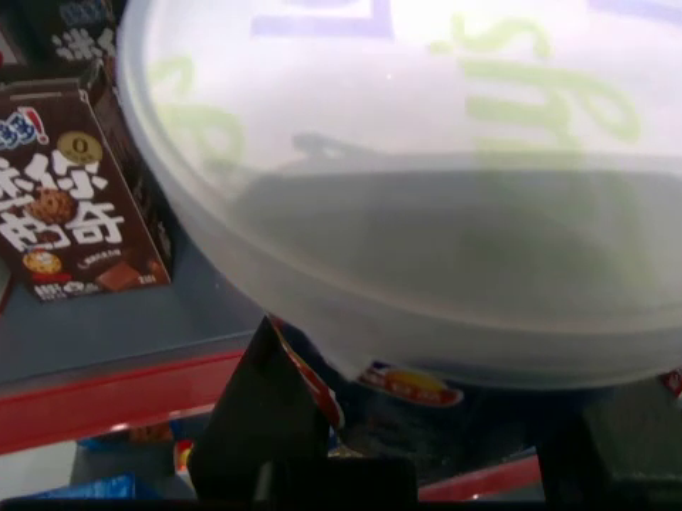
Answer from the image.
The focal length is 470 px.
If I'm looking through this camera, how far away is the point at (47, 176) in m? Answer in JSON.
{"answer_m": 0.274}
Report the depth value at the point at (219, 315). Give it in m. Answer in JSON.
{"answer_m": 0.330}
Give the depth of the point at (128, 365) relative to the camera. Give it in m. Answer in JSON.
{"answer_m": 0.311}
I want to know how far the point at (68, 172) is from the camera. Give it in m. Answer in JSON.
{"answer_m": 0.273}
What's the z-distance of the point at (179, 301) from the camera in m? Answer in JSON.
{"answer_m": 0.340}
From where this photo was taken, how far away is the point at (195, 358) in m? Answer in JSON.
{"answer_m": 0.312}
